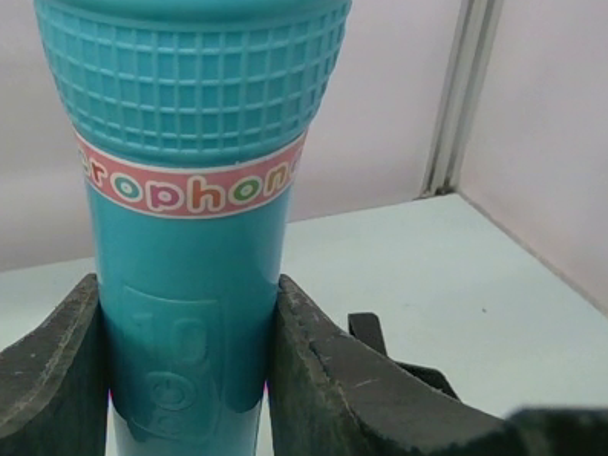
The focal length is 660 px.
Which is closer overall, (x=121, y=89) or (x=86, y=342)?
(x=121, y=89)

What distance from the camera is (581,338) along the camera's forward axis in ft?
2.14

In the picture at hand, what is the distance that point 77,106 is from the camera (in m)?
0.09

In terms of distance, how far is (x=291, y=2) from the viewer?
0.08 metres

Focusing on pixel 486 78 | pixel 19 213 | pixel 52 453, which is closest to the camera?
pixel 52 453

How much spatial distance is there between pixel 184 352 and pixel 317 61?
5.3cm

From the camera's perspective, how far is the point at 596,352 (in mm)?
638

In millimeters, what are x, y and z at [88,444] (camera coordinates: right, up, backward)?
(-33, -33, -96)

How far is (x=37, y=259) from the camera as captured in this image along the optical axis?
0.71 metres

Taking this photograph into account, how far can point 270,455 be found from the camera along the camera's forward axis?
0.50m

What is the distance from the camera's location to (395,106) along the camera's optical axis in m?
0.82

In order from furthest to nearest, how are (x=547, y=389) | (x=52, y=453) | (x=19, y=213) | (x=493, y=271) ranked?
(x=493, y=271)
(x=19, y=213)
(x=547, y=389)
(x=52, y=453)

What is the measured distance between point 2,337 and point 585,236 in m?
0.58

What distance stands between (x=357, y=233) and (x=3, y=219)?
39.0 cm

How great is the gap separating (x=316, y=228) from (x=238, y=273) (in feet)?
2.15

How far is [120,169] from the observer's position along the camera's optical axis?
0.09 m

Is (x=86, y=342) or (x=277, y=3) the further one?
(x=86, y=342)

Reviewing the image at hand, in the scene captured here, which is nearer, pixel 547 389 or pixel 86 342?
pixel 86 342

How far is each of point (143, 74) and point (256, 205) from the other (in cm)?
2.8

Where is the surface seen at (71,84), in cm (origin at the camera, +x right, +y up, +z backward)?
(-3.1, 1.9, -8.3)

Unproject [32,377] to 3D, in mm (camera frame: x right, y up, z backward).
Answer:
(-36, -20, -83)

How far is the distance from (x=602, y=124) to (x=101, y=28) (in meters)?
0.68

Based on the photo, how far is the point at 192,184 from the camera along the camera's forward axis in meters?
0.09
